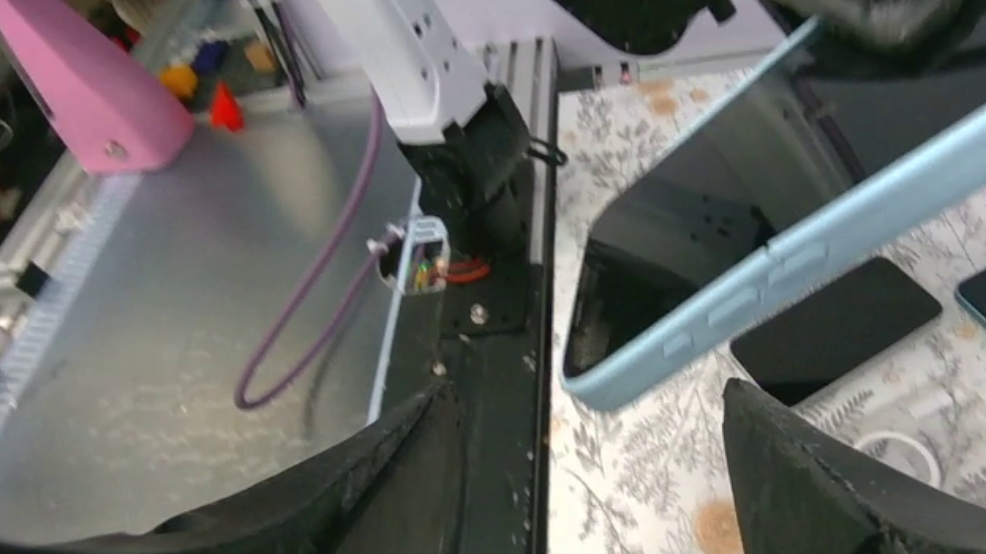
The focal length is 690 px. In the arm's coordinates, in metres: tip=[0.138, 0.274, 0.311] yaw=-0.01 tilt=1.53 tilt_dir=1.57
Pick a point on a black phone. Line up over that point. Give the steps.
Black phone: at (873, 308)
Going straight down, the gripper lands at: (589, 393)
Error right in the picture: about 0.157 m
Error up in the picture: about 0.225 m
Picture right, in the arm's axes = (cos(yaw), sin(yaw)) = (cos(-0.01), sin(-0.01)) = (1.000, -0.010)
Picture up, in the arm's axes = (-sin(yaw), cos(yaw)) = (0.010, 1.000)
Move = error right * picture right + error up * picture up = 0.157 * (1.000, -0.010) + 0.225 * (0.010, 1.000) = (0.159, 0.223) m
Target = tip + move = (0.138, 0.274) + (0.159, 0.223) = (0.297, 0.497) m
Distance to move = sqrt(0.159^2 + 0.223^2) = 0.274 m
Lined up before moving (within 0.02 m)? 0.274 >= 0.02, so no
